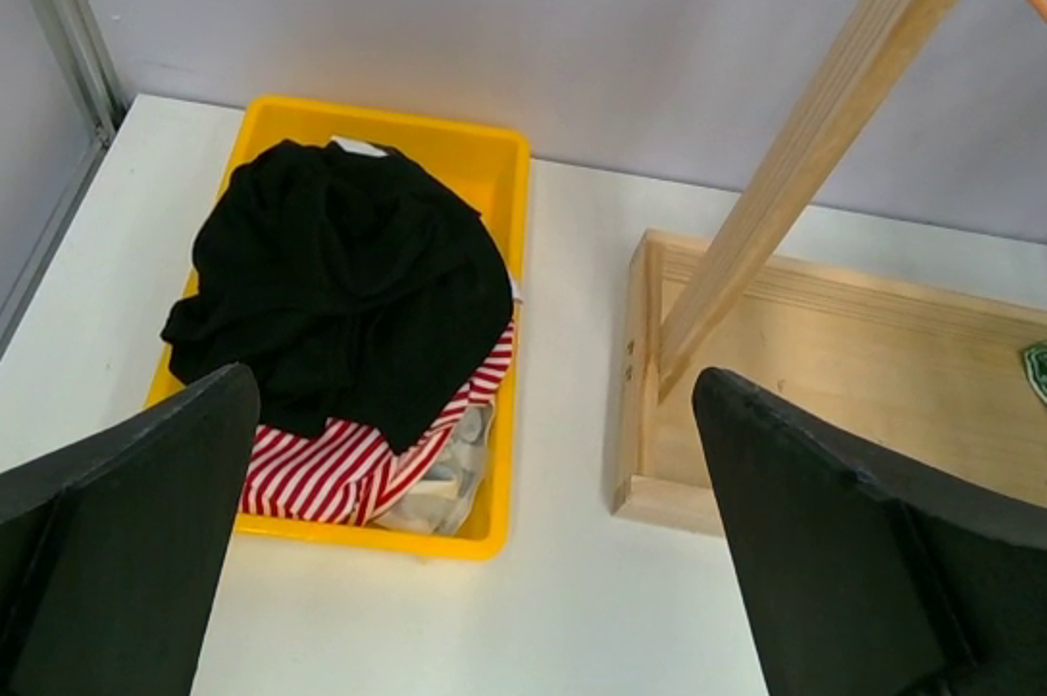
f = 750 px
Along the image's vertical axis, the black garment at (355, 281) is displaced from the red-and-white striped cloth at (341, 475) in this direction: up.
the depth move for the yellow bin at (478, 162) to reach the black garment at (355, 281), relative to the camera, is closer
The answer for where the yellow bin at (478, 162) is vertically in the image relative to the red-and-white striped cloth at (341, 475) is up.
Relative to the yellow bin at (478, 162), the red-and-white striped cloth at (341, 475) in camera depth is closer.
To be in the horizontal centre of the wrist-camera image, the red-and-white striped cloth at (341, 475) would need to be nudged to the right.
